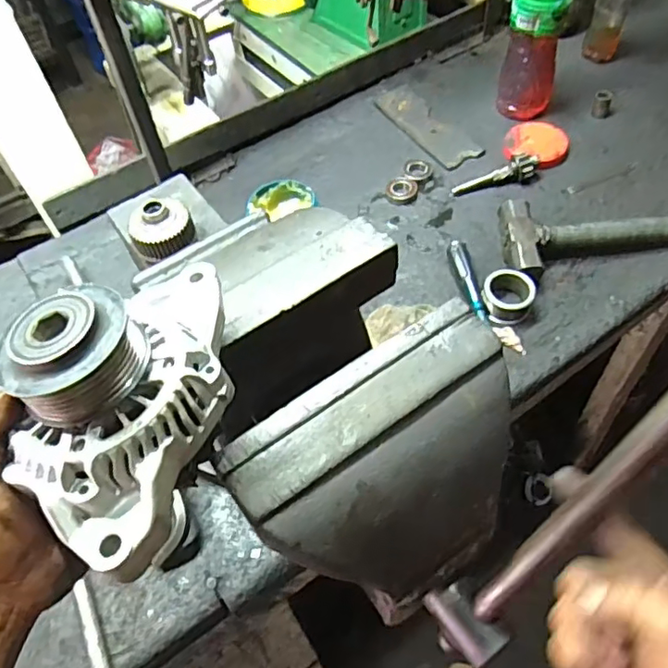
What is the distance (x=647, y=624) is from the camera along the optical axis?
319 millimetres

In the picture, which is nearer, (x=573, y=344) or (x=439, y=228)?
(x=573, y=344)

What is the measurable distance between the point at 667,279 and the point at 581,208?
14.4 cm

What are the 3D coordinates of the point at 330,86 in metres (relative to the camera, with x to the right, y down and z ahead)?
(-0.005, -0.391, 0.925)

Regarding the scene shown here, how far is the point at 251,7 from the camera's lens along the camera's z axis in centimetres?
115.8

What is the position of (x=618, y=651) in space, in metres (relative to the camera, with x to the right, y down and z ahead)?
(0.169, 0.189, 0.347)

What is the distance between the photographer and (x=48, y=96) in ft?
2.73

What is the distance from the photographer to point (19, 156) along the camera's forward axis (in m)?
0.85

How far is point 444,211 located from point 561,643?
0.56m

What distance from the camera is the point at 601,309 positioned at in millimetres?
694

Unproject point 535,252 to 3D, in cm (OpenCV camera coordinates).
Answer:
(24.3, -9.9, 70.8)

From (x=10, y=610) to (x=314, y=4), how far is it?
42.61 inches

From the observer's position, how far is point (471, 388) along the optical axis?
14.74 inches

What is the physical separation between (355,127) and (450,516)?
69.2 centimetres

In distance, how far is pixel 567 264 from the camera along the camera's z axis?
29.20 inches

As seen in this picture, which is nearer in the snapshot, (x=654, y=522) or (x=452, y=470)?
(x=452, y=470)

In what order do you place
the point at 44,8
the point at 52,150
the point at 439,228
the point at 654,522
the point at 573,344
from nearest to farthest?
the point at 573,344 < the point at 439,228 < the point at 52,150 < the point at 654,522 < the point at 44,8

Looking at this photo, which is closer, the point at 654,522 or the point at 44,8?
the point at 654,522

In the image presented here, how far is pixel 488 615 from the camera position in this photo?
0.42 metres

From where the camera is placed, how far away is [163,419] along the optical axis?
29.4cm

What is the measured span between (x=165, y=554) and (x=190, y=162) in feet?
1.84

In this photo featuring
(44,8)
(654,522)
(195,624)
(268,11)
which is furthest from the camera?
(44,8)

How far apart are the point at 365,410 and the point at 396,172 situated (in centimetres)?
56.1
